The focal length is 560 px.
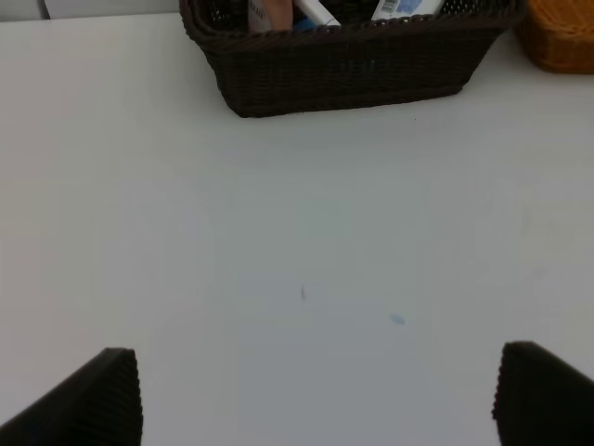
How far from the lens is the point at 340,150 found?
479 mm

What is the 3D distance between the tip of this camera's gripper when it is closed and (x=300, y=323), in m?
0.252

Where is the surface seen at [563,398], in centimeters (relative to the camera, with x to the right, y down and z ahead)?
(4.3, 2.8, 9.4)

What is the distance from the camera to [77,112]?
501 mm

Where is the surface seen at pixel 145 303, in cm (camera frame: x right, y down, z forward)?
(-10.6, 5.2, 38.2)

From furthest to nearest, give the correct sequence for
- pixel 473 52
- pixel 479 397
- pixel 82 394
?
1. pixel 473 52
2. pixel 479 397
3. pixel 82 394

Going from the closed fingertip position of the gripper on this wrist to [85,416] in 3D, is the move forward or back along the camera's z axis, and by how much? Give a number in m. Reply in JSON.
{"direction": "back", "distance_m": 0.027}

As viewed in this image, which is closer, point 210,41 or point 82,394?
point 82,394

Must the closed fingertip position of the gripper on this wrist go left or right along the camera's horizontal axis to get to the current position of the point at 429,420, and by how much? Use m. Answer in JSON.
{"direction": "right", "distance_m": 0.072}

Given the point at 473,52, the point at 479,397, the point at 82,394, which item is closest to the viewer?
the point at 82,394

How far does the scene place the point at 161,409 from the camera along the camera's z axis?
13.24 inches

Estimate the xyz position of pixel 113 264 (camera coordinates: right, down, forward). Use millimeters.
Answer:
(-134, 27, 401)

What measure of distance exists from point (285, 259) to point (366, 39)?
0.582 feet

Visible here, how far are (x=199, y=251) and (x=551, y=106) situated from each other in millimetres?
351

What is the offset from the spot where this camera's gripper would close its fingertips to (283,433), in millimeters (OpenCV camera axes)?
(-14, 90, 205)

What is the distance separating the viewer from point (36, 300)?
381mm

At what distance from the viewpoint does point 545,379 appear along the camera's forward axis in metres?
0.100

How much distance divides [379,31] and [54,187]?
0.278 metres

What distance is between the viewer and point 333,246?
0.415 metres

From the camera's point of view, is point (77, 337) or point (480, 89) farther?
point (480, 89)

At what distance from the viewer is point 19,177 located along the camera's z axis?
0.450 meters

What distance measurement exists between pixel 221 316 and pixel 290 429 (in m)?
0.088

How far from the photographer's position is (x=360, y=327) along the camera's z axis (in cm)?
37.3

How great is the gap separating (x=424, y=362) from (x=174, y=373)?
157 mm

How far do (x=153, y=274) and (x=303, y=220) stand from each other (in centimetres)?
11.7

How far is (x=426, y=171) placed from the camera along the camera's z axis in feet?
1.531
